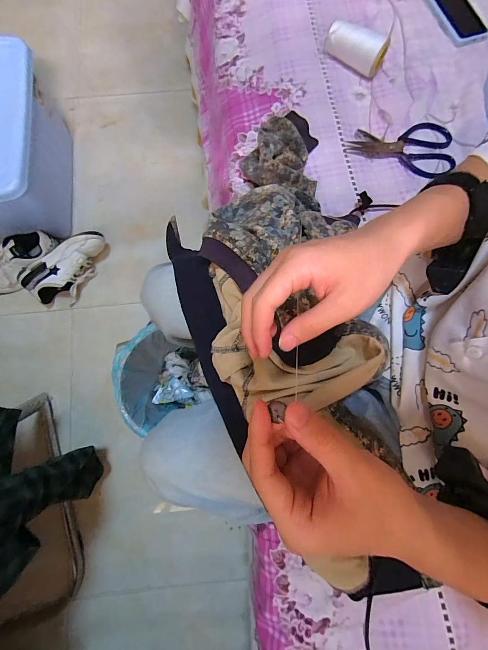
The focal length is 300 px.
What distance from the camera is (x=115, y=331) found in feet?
3.09

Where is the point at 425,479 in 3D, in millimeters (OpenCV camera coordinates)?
(199, 170, 335)

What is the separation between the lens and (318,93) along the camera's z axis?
1.892ft

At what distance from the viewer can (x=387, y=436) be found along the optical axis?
35.4 cm

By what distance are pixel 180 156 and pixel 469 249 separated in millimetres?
1019

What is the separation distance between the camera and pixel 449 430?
31.3 cm

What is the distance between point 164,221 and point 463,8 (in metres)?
0.88

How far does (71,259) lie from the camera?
2.879 ft

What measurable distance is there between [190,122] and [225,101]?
0.55 metres

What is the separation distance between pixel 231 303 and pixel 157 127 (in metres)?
1.01

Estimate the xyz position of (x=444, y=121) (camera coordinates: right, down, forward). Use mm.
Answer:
(372, -379, 567)

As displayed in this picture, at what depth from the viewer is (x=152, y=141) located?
3.492 feet

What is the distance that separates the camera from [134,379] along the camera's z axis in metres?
0.71

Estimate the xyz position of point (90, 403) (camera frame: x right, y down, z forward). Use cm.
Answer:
(-45.0, 23.0, 89.2)

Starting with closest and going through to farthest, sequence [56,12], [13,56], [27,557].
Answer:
1. [27,557]
2. [13,56]
3. [56,12]

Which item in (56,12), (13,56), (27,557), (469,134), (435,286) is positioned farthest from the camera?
(56,12)

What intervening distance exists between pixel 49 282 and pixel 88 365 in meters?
0.26

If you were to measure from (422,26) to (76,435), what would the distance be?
4.130ft

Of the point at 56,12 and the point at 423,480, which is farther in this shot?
the point at 56,12

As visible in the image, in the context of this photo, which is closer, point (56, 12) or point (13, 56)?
point (13, 56)

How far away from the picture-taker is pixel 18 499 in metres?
0.47

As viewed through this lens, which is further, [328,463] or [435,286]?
[435,286]

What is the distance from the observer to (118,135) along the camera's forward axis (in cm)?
106.1
